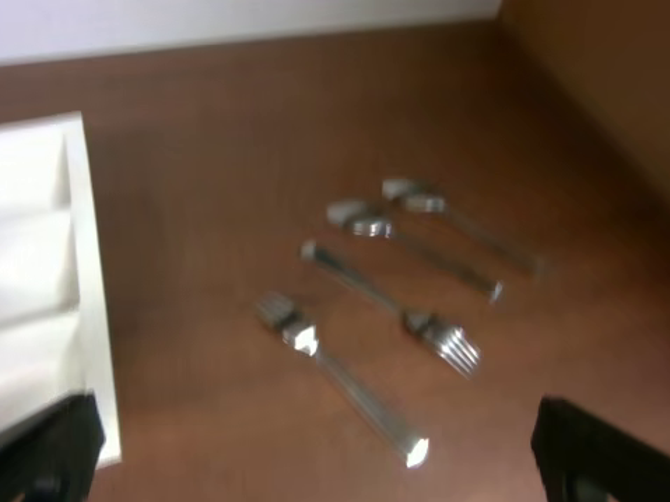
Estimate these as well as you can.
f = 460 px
how much further does the gripper need to advance to be level with the metal spoon @ [358, 217]
Use mm. Reply in plain English.
Answer: Around 373 millimeters to go.
How far are the pincers' tips from the thin metal utensil @ [286, 320]? Use mm. Reply in plain English.
Answer: Approximately 309 millimeters.
Determine the left-right offset of the metal spoon @ [358, 217] from the fingertips. Use mm. Reply in plain English.
Answer: Around 46 millimeters to the right.
